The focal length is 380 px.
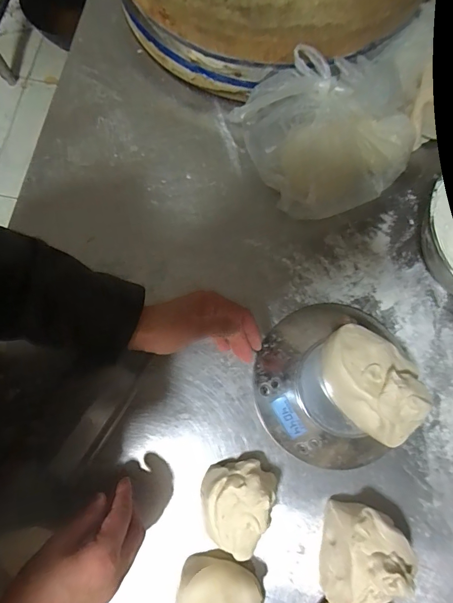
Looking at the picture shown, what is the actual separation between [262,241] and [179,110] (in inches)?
9.22

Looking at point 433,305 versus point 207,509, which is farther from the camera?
point 433,305

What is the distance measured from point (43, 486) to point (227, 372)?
246 millimetres

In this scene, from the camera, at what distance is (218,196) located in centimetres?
52.1

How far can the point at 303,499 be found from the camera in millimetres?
450

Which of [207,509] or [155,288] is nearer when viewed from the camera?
[207,509]

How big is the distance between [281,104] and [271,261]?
0.637ft

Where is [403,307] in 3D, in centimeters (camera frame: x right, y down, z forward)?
(23.0, 0.7, 49.6)

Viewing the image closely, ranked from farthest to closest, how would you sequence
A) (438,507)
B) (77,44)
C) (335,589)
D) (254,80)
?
(77,44) > (254,80) > (438,507) > (335,589)

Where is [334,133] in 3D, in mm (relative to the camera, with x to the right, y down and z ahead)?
(135, -211, 476)

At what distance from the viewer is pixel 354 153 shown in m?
0.48

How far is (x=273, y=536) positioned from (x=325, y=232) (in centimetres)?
38.6

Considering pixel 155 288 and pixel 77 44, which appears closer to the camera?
pixel 155 288

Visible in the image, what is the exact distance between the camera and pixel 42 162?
0.53 meters

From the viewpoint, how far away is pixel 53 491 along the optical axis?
0.43 metres

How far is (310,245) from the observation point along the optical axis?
51.5cm

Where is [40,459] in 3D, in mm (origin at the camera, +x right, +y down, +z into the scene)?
(-217, 184, 444)

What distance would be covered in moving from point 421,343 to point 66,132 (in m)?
0.56

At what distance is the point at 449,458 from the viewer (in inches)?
18.04

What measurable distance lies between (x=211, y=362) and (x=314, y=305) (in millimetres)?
153

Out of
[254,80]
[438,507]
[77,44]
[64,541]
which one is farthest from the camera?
[77,44]

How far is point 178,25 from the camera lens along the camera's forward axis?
46.9cm

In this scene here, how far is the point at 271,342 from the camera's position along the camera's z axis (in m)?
0.47
